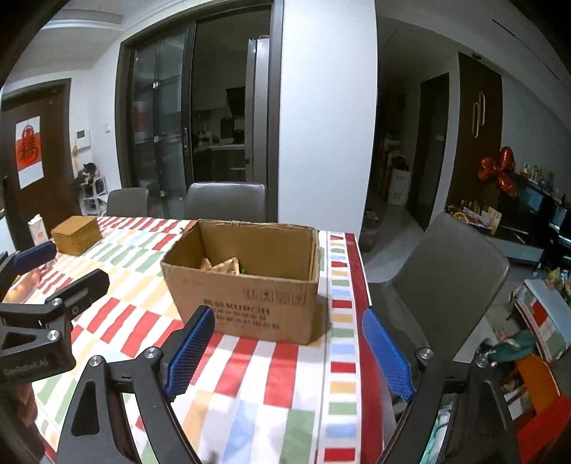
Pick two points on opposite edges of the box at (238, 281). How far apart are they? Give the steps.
Physical size ≈ 20.1 cm
Edges: (234, 335), (243, 222)
Apparent size = √((243 − 234)² + (335 − 222)²) = 113 px
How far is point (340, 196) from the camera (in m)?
1.415
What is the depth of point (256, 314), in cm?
30.9
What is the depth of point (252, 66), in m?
1.237
